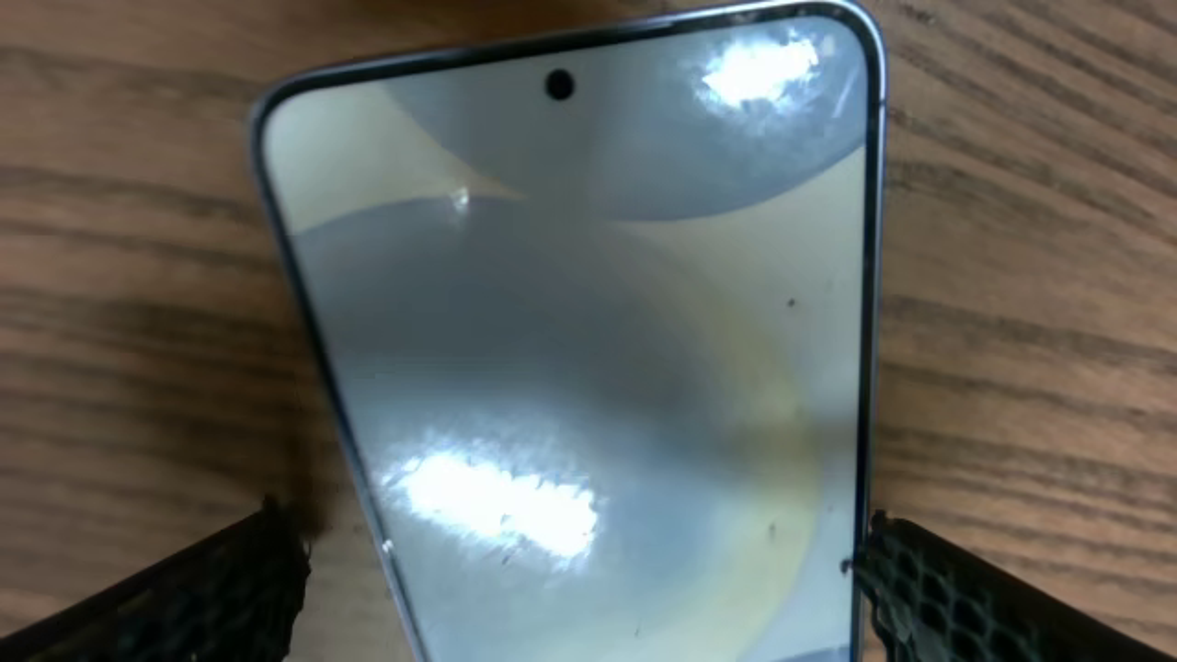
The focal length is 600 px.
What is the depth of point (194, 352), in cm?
8.9
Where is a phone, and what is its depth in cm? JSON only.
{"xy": [574, 205], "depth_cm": 7.7}
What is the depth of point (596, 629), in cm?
10.2
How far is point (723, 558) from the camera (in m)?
0.097
